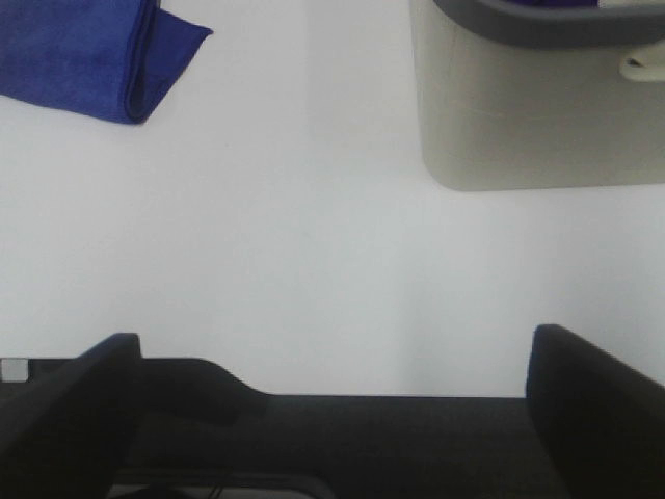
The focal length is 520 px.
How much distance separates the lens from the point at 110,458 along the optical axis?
103 mm

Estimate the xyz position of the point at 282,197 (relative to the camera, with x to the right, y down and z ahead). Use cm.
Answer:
(-4.0, -2.7, 40.8)

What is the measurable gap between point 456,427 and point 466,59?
245mm

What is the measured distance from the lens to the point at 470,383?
363mm

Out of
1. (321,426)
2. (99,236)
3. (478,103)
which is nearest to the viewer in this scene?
(478,103)

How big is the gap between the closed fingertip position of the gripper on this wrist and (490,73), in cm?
16.6

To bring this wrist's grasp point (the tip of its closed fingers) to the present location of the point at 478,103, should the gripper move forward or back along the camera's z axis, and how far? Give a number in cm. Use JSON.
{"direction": "forward", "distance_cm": 14.1}

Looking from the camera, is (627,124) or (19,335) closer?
(627,124)

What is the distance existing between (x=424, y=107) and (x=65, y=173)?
291mm

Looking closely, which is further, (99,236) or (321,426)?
(99,236)

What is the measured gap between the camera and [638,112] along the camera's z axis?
260mm

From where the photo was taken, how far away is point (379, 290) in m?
0.384

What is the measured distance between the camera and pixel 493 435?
0.353 meters

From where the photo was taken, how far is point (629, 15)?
0.192 m

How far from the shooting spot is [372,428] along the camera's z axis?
359mm

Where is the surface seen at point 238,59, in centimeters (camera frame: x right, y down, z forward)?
(-8.0, -14.5, 44.2)

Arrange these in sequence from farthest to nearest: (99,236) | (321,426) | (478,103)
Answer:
(99,236) > (321,426) > (478,103)

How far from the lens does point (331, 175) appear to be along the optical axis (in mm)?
409

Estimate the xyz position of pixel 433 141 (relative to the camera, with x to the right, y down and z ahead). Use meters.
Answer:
(0.069, -0.061, 0.355)

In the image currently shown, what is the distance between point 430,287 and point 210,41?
27.9 cm

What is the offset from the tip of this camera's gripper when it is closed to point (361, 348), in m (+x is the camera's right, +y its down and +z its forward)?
(0.020, 0.053, 0.254)

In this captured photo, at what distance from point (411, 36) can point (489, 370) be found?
27.2 centimetres

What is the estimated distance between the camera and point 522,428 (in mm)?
355

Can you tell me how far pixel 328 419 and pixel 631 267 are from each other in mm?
240

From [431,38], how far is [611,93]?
8.6cm

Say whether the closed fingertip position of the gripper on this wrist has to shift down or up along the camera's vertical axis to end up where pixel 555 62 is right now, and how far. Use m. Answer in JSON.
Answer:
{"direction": "up", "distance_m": 0.100}

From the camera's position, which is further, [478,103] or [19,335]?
[19,335]
